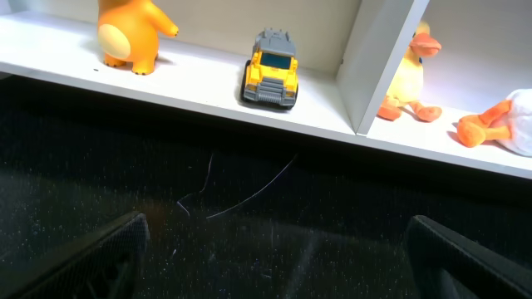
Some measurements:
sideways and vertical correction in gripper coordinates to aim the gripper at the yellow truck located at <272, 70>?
left by 2 millimeters and up by 22 millimeters
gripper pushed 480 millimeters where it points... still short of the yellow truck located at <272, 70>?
no
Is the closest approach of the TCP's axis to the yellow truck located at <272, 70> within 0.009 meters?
no
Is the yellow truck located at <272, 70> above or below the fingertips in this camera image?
above
